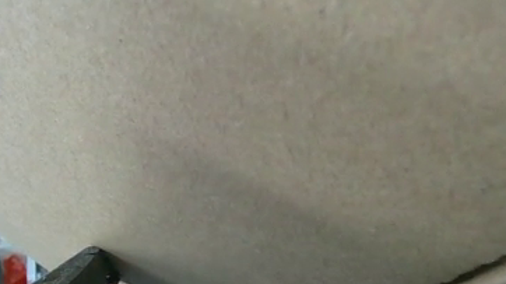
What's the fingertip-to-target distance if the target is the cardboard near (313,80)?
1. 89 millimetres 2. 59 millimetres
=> 1.
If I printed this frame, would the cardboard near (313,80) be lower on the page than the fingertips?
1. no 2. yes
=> 1.
